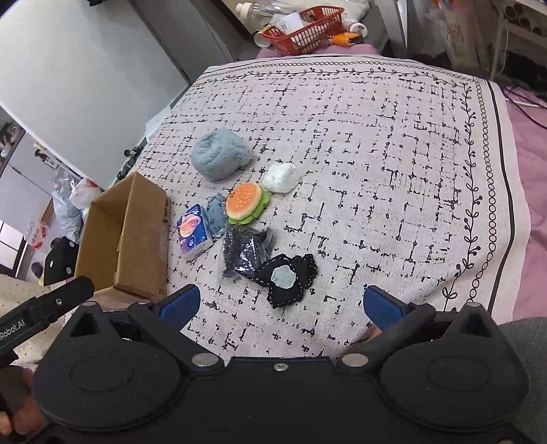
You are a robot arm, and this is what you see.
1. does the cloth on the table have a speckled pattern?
Yes, the cloth is covered in small dark specks.
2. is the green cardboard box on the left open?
Open, but it's brown
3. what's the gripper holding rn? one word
Nothing
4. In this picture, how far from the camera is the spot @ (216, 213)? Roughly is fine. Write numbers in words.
Thirty-five centimetres.
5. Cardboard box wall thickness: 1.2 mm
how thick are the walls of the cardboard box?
The cardboard box walls are 1.2 mm thick.
